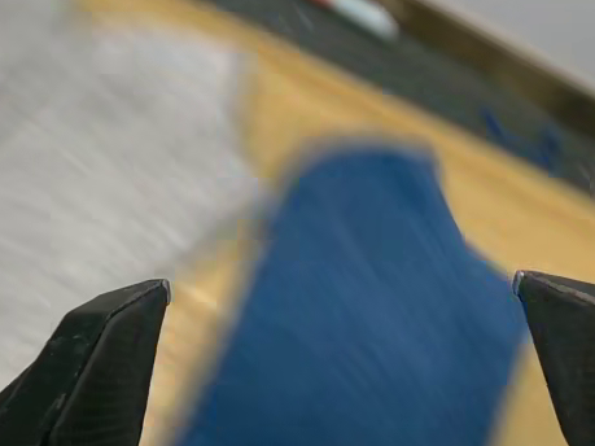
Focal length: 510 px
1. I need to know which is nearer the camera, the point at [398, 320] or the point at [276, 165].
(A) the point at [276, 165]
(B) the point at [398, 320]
B
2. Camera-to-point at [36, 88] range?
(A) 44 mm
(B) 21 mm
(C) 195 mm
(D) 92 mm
C
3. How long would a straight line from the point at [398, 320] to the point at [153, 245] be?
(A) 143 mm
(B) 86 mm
B
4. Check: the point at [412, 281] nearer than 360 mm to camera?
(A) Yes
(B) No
A
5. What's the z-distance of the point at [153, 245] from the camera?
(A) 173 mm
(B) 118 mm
A
